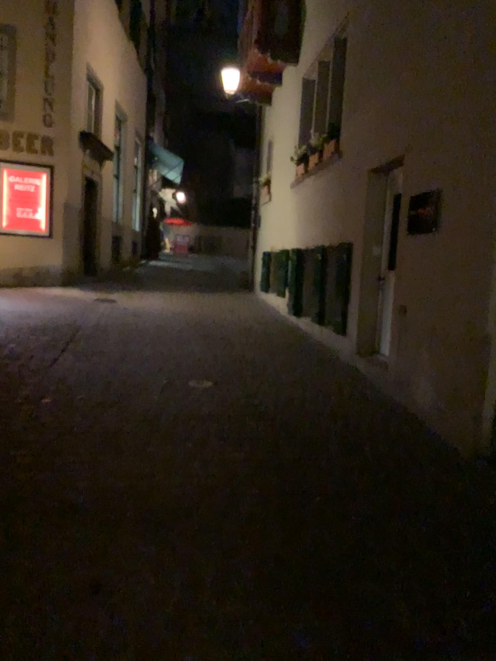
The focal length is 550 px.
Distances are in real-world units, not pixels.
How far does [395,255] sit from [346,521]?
2.83m

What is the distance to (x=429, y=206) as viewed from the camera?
4000 mm

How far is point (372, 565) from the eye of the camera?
2162 mm

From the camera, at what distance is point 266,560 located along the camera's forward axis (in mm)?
2170

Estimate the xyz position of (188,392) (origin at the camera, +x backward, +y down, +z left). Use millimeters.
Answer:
(-4273, 535, 451)

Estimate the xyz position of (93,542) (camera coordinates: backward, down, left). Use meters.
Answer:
(-2.24, 0.89, 0.62)

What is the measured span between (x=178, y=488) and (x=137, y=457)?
0.44m

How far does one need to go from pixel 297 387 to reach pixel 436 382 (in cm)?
119

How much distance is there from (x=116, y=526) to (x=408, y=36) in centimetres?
424

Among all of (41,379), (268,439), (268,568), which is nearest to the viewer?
(268,568)

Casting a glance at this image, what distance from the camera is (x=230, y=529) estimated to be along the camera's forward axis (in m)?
2.38

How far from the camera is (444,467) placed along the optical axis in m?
3.09

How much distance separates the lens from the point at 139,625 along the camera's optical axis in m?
1.79

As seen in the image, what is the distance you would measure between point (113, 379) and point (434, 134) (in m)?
3.07

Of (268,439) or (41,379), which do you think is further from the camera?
(41,379)

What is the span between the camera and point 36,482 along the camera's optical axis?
2.72 metres

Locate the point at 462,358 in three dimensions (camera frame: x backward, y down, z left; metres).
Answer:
(-3.57, 0.23, -1.39)

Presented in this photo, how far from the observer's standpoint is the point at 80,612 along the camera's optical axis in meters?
1.84

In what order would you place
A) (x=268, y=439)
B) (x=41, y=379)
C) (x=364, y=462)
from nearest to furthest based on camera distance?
(x=364, y=462) < (x=268, y=439) < (x=41, y=379)

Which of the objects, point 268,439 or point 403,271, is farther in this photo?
point 403,271

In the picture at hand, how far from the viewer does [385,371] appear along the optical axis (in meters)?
4.83

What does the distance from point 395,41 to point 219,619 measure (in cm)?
468

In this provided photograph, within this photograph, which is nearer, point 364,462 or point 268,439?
point 364,462
